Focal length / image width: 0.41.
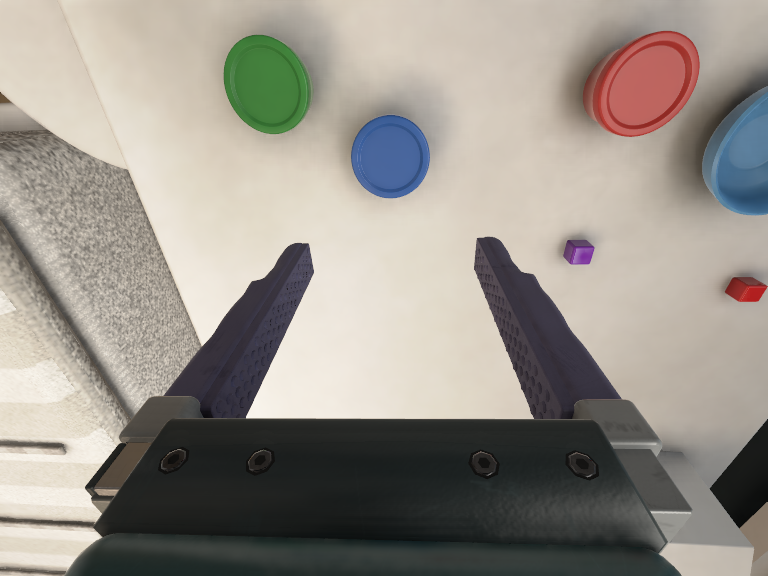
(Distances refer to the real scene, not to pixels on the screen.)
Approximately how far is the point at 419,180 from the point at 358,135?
55 mm

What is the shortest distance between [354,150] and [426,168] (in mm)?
55

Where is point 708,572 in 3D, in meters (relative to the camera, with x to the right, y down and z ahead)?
(0.353, 0.310, 0.366)

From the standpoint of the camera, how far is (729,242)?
0.301 metres

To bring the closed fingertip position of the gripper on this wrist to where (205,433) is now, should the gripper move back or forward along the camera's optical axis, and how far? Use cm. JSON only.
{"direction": "back", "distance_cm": 10.6}

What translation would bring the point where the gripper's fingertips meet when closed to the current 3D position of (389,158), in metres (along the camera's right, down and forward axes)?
(0.000, -0.080, 0.082)

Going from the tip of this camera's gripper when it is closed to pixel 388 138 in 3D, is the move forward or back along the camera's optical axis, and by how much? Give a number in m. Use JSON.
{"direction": "forward", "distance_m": 0.074}

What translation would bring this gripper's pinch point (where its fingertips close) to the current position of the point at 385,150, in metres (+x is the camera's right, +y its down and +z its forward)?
(-0.003, -0.085, 0.079)

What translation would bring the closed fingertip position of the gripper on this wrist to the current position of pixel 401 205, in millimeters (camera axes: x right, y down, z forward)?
(12, -58, 136)

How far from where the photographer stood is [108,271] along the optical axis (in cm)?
73.5

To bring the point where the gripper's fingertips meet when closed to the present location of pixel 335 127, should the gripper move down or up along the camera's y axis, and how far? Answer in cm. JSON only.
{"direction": "up", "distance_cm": 11.5}

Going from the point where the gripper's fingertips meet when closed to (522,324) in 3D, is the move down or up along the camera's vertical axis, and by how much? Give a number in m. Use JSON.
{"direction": "down", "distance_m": 0.027}

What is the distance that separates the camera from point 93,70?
10.38 inches

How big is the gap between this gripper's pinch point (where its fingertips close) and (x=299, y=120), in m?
0.140

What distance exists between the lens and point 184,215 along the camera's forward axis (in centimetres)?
32.2

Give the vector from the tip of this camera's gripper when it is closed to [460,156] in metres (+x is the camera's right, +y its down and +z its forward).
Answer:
(0.059, -0.093, 0.111)

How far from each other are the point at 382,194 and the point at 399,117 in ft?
0.180

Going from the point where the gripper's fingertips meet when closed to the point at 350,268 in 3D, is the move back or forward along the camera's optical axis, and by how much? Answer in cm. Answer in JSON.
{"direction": "forward", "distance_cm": 17.3}

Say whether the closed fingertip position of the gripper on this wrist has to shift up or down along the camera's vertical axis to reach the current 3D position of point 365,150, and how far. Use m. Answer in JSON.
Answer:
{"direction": "up", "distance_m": 0.085}

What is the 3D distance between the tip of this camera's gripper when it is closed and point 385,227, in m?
0.153
